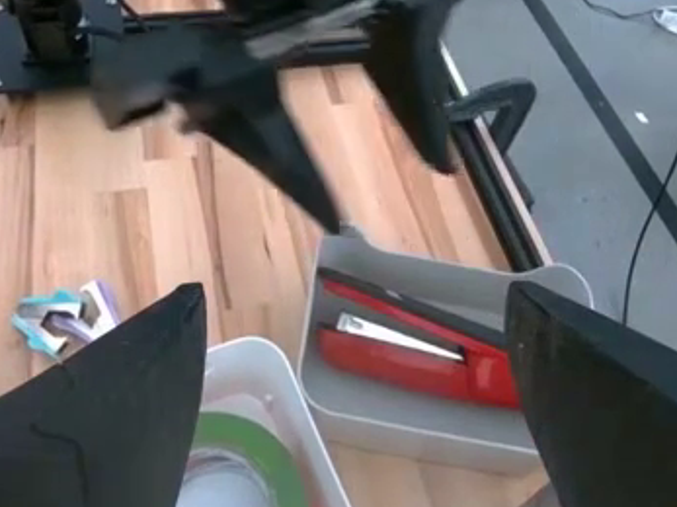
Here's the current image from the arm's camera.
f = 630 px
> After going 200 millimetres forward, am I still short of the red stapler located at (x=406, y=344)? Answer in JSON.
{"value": true}
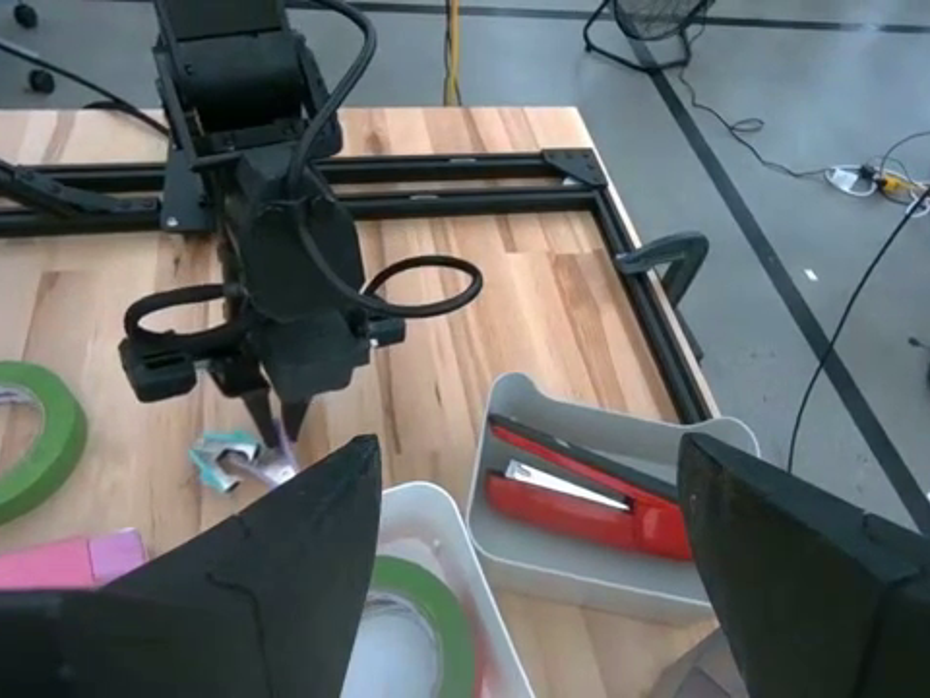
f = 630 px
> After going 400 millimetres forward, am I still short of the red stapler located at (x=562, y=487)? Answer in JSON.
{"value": false}
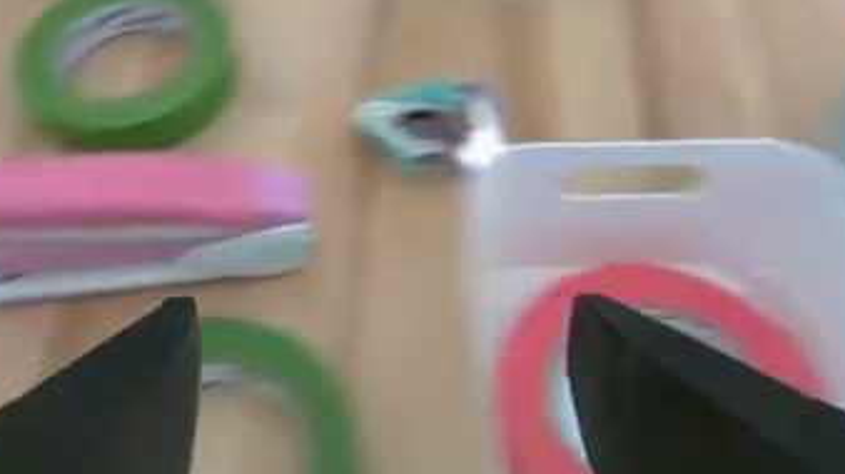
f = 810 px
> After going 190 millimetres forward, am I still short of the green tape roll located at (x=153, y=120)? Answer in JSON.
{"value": true}
